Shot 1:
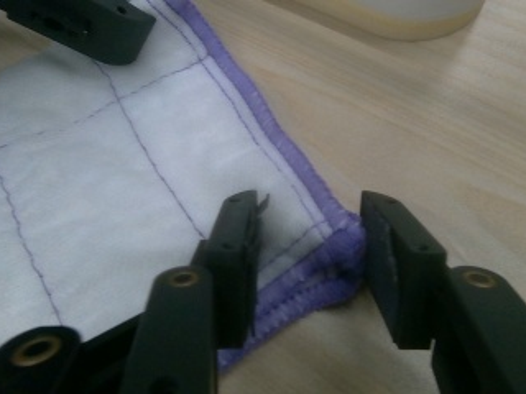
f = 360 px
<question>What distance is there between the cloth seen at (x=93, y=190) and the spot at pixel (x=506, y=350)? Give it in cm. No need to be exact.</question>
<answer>11 cm</answer>
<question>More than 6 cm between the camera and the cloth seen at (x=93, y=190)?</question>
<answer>Yes</answer>
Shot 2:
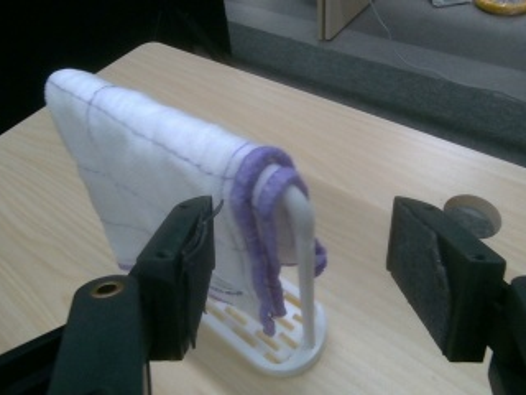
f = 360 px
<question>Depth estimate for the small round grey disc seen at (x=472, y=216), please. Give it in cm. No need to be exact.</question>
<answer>34 cm</answer>
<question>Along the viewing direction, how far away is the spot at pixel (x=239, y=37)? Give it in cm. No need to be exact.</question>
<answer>184 cm</answer>
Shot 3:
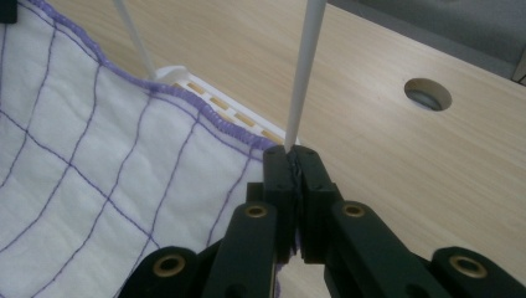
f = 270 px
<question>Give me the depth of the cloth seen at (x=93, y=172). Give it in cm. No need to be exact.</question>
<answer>22 cm</answer>
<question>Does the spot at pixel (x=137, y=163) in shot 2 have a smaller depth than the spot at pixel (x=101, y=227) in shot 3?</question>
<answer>Yes</answer>
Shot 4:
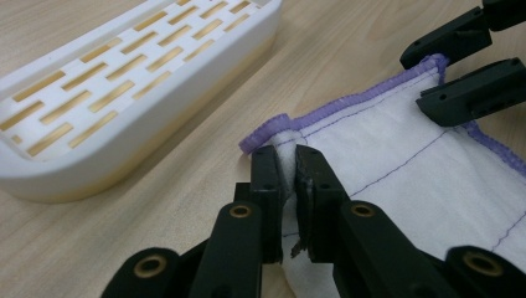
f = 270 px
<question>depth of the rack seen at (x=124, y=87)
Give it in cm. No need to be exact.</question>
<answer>12 cm</answer>
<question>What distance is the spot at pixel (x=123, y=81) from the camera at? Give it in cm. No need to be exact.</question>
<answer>12 cm</answer>
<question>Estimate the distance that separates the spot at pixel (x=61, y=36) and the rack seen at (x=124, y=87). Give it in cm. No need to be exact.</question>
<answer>7 cm</answer>
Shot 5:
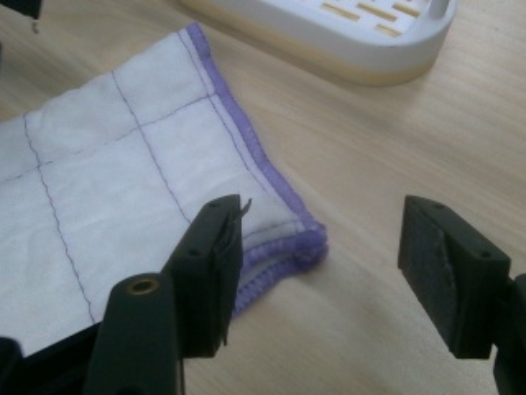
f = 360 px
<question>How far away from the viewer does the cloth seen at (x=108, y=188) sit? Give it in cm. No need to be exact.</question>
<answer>16 cm</answer>
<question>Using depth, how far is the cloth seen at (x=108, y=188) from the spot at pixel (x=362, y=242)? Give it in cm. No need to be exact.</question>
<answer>11 cm</answer>
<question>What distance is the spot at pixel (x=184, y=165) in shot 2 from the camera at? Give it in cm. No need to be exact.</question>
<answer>14 cm</answer>
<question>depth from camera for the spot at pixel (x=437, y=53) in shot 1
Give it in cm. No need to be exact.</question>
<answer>14 cm</answer>
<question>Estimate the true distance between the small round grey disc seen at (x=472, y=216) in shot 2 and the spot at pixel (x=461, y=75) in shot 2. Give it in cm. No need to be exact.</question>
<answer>138 cm</answer>
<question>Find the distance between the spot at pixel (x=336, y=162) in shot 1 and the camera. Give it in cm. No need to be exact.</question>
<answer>12 cm</answer>
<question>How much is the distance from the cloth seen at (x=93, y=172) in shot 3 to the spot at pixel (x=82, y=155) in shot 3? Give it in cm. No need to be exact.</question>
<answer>2 cm</answer>
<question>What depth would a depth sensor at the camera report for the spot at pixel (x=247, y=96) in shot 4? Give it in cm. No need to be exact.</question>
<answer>14 cm</answer>
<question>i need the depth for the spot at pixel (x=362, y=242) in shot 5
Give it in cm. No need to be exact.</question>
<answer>14 cm</answer>
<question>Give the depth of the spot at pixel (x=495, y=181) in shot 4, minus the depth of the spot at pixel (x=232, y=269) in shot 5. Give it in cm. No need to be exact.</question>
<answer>3 cm</answer>
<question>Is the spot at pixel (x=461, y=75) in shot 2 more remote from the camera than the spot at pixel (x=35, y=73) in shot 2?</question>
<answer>Yes</answer>
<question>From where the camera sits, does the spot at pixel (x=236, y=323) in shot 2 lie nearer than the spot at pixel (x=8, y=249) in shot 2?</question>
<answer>Yes</answer>
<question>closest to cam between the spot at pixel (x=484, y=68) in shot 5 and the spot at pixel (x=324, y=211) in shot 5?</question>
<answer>The spot at pixel (x=324, y=211) in shot 5</answer>
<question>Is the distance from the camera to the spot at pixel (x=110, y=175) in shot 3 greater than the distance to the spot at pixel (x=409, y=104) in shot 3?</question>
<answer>No</answer>
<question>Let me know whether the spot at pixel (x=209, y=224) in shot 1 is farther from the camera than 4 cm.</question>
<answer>Yes</answer>
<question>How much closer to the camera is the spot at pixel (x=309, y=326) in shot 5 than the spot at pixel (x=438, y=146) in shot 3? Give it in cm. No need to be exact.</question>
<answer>12 cm</answer>
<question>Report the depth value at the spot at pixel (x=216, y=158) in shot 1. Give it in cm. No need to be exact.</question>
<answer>11 cm</answer>
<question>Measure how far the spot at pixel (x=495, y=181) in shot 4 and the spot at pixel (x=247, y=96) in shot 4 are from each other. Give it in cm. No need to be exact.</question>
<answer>12 cm</answer>
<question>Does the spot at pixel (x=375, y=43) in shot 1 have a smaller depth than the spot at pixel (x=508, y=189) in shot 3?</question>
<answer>Yes</answer>
